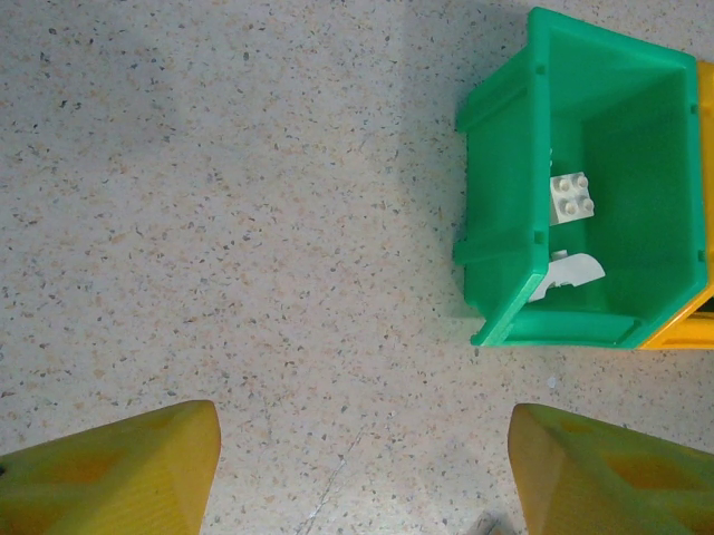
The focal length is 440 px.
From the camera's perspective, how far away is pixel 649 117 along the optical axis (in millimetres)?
275

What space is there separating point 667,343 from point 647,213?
9.1 centimetres

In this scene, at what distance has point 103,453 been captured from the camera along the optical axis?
70mm

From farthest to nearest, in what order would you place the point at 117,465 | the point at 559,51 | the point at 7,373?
the point at 559,51 → the point at 7,373 → the point at 117,465

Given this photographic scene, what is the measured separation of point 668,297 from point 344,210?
0.201 metres

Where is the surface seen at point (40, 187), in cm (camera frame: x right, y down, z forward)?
(-16.0, -4.0, 21.7)

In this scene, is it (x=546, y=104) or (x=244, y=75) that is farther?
(x=244, y=75)

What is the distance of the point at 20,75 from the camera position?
22.0 cm

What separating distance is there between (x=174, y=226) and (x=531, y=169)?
0.190 meters

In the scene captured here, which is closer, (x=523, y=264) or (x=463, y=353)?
(x=523, y=264)

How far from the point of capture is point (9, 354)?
20.6 cm

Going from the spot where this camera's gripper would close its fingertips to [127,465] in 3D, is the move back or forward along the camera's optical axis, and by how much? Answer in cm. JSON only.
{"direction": "back", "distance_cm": 2.9}

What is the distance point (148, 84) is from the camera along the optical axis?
0.783 feet

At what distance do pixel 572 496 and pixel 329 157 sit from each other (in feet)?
0.756

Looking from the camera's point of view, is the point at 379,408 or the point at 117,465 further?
the point at 379,408

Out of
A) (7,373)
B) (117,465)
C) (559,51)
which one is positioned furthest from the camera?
(559,51)

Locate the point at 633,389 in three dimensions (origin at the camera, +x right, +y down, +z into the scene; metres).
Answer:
(0.206, 0.092, 0.321)

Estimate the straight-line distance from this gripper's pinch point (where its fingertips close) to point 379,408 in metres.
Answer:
0.175

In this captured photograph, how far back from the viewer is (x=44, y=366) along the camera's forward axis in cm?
21.0

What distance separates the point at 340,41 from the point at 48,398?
26.0 cm

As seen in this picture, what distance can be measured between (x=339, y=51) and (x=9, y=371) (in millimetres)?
254

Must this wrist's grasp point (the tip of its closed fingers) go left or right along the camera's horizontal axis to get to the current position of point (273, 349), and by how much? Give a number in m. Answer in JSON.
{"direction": "left", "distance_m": 0.048}

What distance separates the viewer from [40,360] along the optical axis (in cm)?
21.0

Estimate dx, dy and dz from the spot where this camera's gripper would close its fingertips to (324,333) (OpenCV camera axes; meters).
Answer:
(-0.020, 0.005, 0.161)

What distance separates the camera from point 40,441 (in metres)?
0.206

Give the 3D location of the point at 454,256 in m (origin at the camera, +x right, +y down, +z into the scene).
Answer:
(0.064, -0.007, 0.285)

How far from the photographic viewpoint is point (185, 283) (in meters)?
0.234
